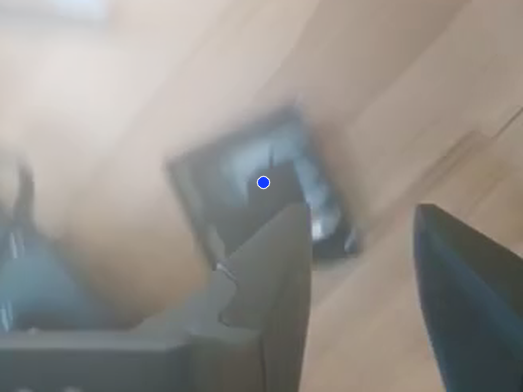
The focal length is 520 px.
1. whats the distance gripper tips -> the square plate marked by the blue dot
The fingertips are 9.3cm from the square plate marked by the blue dot.
